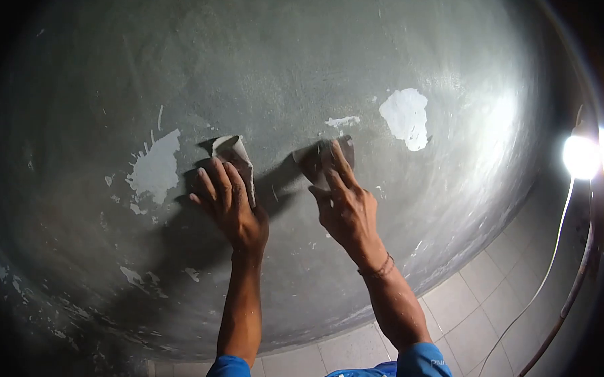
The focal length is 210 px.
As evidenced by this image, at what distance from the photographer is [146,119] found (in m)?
0.20

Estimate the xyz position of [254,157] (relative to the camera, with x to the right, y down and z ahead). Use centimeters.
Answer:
(-6.8, -4.5, 29.1)

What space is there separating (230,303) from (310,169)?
261 mm

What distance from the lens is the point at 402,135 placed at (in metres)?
0.34

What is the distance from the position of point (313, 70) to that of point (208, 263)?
0.41 meters

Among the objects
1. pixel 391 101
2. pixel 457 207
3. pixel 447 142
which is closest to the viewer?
pixel 391 101

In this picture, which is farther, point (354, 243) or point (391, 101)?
point (391, 101)

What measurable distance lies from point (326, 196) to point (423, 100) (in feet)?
0.86

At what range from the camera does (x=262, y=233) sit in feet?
0.98

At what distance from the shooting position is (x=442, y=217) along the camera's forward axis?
580mm

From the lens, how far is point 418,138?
13.91 inches

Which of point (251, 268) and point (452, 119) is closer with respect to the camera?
point (251, 268)

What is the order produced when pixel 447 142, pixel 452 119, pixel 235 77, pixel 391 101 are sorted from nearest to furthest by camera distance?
pixel 235 77, pixel 391 101, pixel 452 119, pixel 447 142

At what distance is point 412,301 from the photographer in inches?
10.29

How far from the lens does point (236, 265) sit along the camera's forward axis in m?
0.31

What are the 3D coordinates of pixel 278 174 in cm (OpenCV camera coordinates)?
(-3.6, -2.1, 31.4)

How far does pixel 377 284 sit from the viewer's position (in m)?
0.26

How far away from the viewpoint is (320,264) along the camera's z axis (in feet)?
1.61

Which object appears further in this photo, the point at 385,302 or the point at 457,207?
the point at 457,207

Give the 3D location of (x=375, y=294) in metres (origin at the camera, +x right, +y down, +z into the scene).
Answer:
(0.113, 0.158, 0.267)

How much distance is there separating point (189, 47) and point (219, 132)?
125 mm

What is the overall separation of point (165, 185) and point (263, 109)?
184 mm

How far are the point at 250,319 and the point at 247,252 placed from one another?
0.12m
